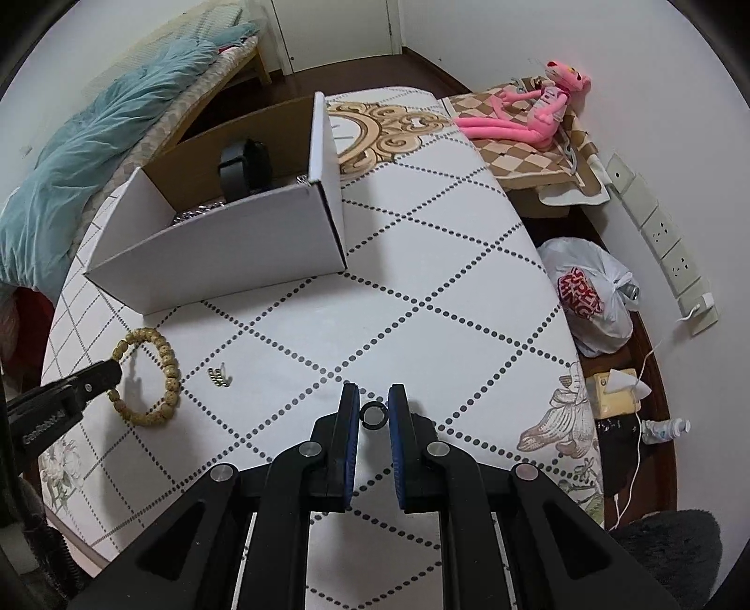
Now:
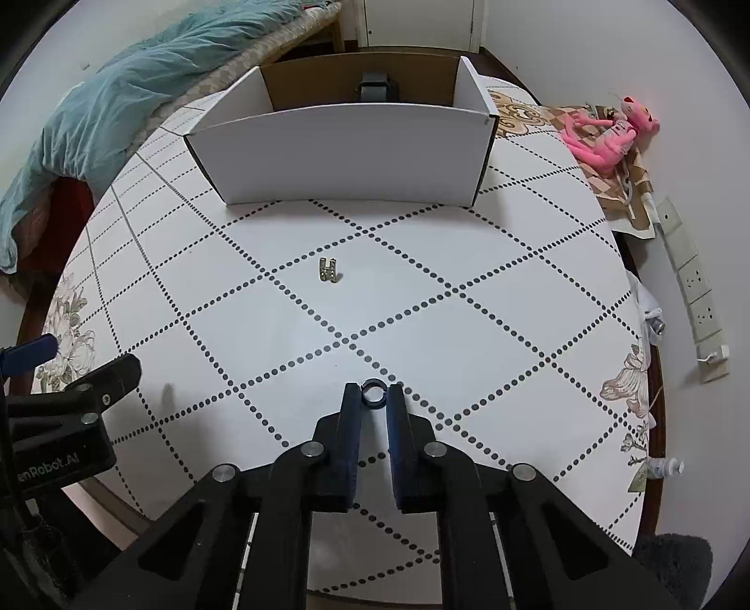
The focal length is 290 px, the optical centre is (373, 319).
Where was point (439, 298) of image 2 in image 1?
[316, 386]
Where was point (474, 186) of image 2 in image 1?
[336, 251]
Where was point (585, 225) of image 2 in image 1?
[489, 244]
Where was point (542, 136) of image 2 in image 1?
[438, 144]
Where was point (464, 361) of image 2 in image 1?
hidden
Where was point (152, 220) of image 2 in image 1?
[95, 333]
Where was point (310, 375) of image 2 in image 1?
hidden
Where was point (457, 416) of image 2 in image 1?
hidden
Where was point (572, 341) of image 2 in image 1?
[473, 399]
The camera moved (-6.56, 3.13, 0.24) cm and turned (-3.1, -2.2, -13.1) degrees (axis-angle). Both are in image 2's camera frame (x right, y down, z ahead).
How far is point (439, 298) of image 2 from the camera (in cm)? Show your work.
In image 1: (316, 386)
Lens distortion: small
With the camera's turn undone = (316, 386) rotated by (3.1, 2.2, 13.1) degrees = (316, 356)
Disparity in x = 316 - 439 = -123 px
Pixels from centre = 316 - 373 = -57 px
Depth = (focal length * move right - pixels from centre * move ahead) / disparity = (290 * (-6.56) - (-57) * 0.24) / (-123) = (-1902.4 - (-13.68)) / (-123) = -1888.72 / (-123) = 15.4 cm
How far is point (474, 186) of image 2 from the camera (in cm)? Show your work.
In image 1: (336, 251)
Lens distortion: too large to triangulate
Depth: about 15.3 cm
